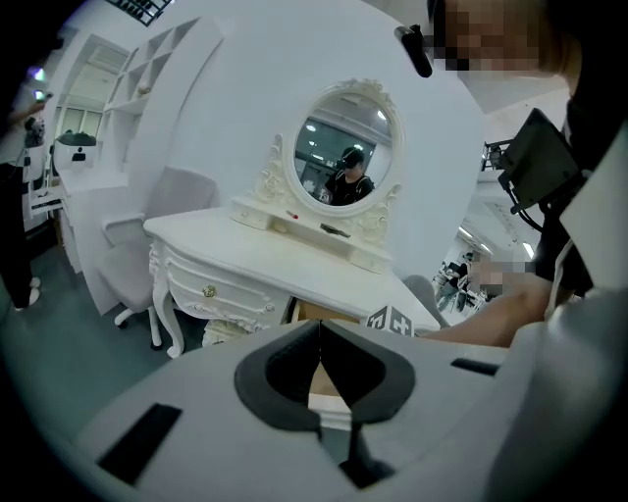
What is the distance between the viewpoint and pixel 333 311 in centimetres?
35.0

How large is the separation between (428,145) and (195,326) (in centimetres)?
171.0

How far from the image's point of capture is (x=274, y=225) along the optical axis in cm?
64.7

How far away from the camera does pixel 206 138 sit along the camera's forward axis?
22.65 inches

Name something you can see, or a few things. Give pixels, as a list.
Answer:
- white chair [132,246]
- oval mirror [344,161]

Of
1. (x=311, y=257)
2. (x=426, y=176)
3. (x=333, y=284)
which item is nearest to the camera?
(x=333, y=284)

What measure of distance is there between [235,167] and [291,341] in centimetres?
81.1

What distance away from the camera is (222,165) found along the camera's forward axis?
24.52 inches

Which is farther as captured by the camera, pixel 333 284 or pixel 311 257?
pixel 311 257

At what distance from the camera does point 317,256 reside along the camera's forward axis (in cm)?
56.9

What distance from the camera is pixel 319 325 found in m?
0.099

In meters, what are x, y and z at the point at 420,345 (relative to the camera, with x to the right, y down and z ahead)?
(0.055, 0.051, 0.060)

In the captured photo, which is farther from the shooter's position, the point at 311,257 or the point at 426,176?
the point at 426,176

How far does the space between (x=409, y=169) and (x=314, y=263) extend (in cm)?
64.6

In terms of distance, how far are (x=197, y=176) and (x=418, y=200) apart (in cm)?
117.4

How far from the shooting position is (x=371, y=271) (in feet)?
2.052

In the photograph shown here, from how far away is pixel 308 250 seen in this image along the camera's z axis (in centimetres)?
59.1

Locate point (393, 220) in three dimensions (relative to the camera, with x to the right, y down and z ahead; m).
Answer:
(0.388, -0.146, 0.686)
